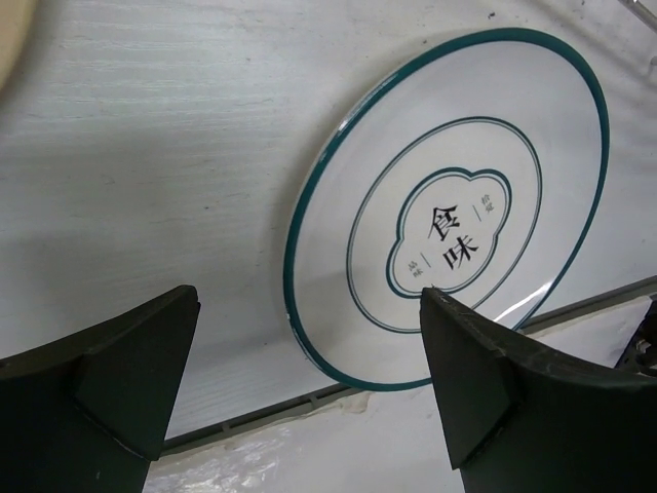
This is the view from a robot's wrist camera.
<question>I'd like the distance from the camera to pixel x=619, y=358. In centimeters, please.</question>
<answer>36.6</answer>
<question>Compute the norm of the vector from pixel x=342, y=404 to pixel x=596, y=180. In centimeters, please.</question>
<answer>19.8</answer>
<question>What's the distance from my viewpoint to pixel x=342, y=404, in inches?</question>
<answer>9.2</answer>
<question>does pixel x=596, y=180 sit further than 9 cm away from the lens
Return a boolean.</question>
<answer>true</answer>
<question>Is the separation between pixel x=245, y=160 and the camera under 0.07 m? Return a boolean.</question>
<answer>false</answer>
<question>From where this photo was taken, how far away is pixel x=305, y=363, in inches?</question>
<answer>8.2</answer>
